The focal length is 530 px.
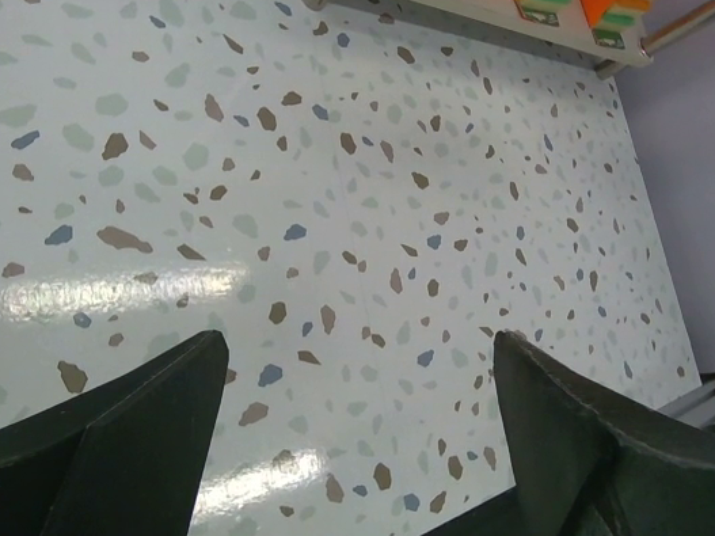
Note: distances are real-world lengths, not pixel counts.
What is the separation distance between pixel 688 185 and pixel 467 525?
0.561 meters

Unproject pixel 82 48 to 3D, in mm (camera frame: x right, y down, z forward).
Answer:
(-171, -137, 333)

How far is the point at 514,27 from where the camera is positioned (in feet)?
1.680

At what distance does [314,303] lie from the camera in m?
0.383

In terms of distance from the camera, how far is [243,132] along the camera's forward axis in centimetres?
38.2

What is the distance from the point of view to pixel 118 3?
35.2 cm

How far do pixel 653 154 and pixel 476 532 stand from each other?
58.7 cm

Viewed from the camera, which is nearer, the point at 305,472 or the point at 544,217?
the point at 305,472

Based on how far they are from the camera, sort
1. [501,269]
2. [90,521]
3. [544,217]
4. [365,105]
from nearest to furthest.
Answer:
[90,521] < [365,105] < [501,269] < [544,217]

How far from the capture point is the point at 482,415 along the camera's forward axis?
44.7cm

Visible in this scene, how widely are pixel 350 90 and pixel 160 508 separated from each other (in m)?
0.396

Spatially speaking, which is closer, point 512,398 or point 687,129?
point 512,398

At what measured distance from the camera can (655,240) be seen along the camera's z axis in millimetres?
692

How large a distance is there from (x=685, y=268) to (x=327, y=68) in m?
0.575

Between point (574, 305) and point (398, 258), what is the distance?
0.237 metres

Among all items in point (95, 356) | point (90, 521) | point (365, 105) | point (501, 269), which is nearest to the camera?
point (90, 521)

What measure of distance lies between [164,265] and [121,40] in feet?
0.499

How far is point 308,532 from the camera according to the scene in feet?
1.126

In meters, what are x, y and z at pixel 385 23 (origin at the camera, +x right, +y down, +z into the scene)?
(0.027, -0.230, 0.490)

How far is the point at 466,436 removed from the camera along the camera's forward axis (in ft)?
1.418

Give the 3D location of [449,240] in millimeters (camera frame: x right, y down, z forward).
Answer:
(83, -25, 472)

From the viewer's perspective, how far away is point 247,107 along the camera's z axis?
38.8cm

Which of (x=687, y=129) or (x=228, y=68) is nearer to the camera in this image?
(x=228, y=68)
